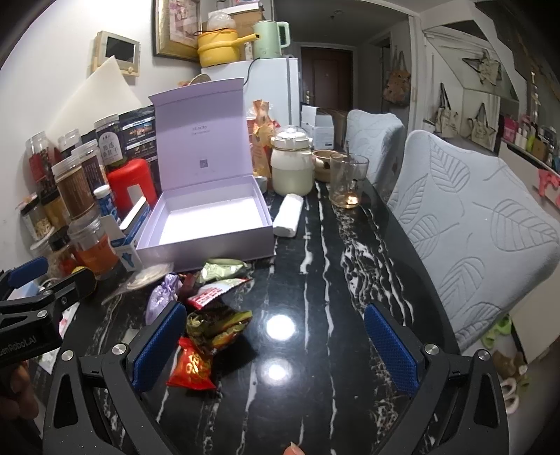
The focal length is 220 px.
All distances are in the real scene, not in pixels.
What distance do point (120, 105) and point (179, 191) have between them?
1.286 ft

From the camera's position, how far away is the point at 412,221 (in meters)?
0.417

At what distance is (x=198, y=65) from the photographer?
92.5 centimetres

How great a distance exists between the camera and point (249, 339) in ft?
0.761

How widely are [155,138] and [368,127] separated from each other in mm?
740

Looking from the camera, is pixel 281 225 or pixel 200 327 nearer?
pixel 200 327

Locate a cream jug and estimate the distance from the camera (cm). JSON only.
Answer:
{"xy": [292, 166], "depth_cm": 44.0}

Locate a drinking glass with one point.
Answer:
(346, 182)

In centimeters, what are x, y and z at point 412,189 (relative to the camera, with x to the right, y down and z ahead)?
(31.8, -11.3, 41.7)

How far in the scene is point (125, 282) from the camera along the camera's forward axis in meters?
0.301

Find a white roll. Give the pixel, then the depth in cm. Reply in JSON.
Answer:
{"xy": [288, 215], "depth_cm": 40.3}

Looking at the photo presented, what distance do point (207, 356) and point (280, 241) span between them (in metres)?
0.234

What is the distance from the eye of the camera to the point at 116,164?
0.331m

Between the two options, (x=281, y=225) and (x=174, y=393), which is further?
(x=281, y=225)

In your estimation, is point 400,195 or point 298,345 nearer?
point 298,345

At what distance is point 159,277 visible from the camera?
0.253 m

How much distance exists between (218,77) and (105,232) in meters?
1.011

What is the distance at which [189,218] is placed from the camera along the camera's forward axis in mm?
441

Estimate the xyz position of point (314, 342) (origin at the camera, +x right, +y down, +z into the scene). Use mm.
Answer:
(44, 119, 226)

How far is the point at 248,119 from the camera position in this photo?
51.9 cm
